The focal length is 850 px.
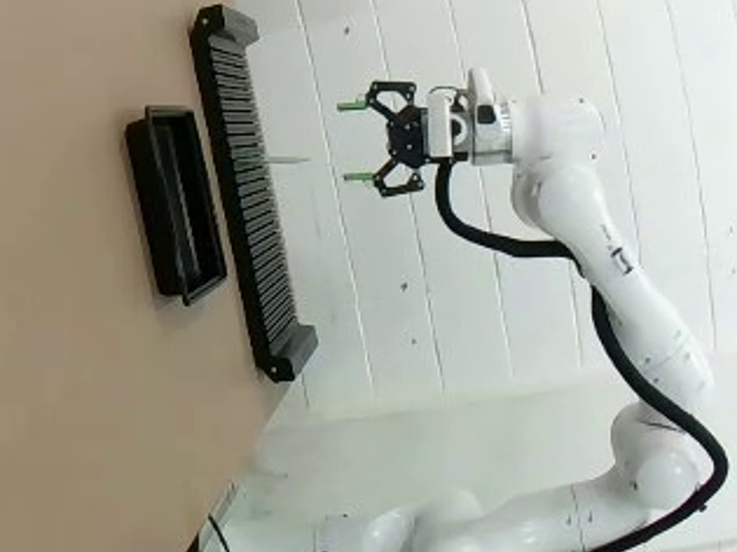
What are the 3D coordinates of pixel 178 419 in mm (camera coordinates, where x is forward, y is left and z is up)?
(768, 176, -134)

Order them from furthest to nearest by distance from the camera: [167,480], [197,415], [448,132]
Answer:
[448,132] > [197,415] > [167,480]

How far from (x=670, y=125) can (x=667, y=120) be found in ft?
0.04

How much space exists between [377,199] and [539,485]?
2.883ft

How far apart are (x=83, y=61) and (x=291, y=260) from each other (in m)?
1.61

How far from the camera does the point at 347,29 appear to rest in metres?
2.17

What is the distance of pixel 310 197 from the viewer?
7.392 ft

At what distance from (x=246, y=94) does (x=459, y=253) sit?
118.6cm

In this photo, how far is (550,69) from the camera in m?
2.12

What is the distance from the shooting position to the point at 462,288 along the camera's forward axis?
2236 millimetres

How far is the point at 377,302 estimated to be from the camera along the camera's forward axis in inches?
89.46

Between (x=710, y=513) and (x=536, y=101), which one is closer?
(x=536, y=101)

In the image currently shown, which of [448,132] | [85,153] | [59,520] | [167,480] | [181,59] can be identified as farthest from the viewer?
[448,132]

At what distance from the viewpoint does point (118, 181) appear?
72.0cm

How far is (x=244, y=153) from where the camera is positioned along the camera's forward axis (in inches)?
42.50

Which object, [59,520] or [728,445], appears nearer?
[59,520]

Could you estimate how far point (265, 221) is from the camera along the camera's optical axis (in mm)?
1138

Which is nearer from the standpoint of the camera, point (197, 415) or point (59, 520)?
point (59, 520)

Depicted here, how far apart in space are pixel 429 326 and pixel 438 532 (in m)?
1.14

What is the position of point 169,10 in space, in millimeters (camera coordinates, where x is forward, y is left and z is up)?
(936, 224, 313)

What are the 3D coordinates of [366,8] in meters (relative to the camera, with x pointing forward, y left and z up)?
(2.150, -0.007, 0.703)

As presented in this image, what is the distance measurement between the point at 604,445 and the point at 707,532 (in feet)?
1.39

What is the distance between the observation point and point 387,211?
2.23m
